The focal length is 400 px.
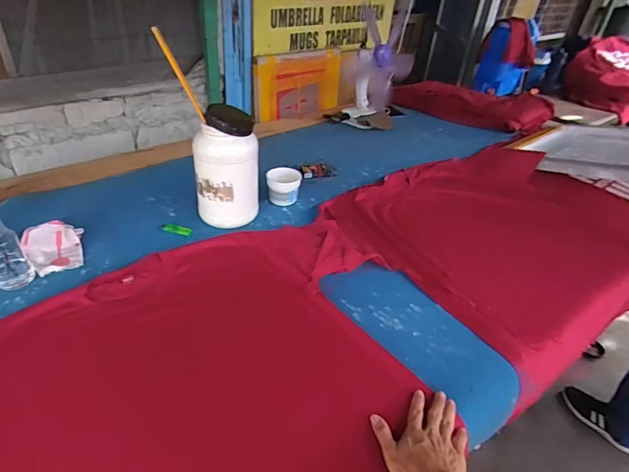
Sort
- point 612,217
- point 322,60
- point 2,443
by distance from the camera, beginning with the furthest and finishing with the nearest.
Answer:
point 322,60 > point 612,217 > point 2,443

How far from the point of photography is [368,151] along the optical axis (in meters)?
1.40

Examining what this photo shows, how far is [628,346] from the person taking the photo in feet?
6.10

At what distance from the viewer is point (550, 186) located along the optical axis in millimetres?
1212

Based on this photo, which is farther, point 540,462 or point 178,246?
point 540,462

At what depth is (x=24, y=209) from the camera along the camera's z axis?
907 mm

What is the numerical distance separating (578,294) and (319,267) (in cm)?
60.7

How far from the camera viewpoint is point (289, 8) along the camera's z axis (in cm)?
153.0

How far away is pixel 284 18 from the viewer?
153.6cm

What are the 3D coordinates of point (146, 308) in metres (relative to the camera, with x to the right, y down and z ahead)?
(-0.324, 0.139, 0.733)

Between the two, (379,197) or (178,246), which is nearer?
(178,246)

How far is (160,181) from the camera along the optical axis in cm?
111.1

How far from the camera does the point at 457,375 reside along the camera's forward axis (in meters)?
0.69

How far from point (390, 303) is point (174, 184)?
68.9 cm

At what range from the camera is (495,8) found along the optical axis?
2.41 m

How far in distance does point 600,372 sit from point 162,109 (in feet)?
6.67

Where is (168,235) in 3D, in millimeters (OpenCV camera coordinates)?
(-358, -2, 938)

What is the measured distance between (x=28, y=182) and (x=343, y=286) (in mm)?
1045

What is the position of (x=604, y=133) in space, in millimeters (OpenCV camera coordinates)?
(991, -353, 1472)

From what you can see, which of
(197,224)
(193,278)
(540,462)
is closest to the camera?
(193,278)

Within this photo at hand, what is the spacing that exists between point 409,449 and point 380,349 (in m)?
0.18

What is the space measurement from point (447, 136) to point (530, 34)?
1.22 m

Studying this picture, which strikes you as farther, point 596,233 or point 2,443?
point 596,233
